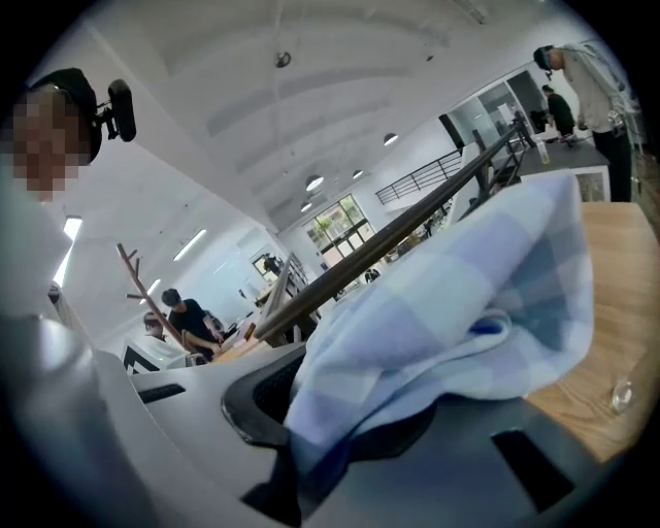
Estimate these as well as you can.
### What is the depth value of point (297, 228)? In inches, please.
232.2 inches

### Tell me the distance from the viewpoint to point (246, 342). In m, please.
1.162 metres

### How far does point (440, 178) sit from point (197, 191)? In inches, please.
281.8 inches

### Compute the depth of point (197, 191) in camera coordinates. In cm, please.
259.4 centimetres

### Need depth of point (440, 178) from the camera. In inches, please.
173.7 inches

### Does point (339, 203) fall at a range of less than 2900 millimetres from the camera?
Nope

